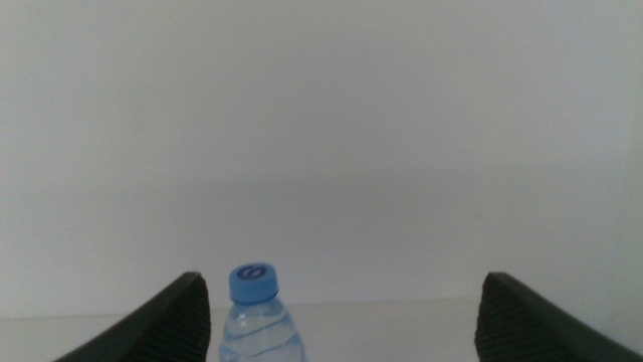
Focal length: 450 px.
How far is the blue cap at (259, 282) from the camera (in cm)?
28.7
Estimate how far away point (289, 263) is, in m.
0.552
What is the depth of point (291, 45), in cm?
48.1
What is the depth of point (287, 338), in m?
0.303
